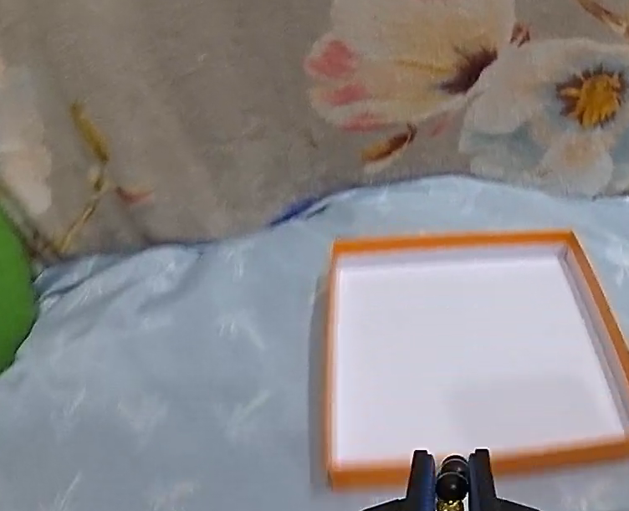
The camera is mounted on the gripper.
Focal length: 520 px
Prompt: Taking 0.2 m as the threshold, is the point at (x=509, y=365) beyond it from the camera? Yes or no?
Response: Yes

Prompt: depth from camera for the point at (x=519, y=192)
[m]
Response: 0.47 m

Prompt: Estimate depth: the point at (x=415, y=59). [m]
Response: 0.42 m

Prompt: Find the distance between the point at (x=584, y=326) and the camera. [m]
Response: 0.36 m

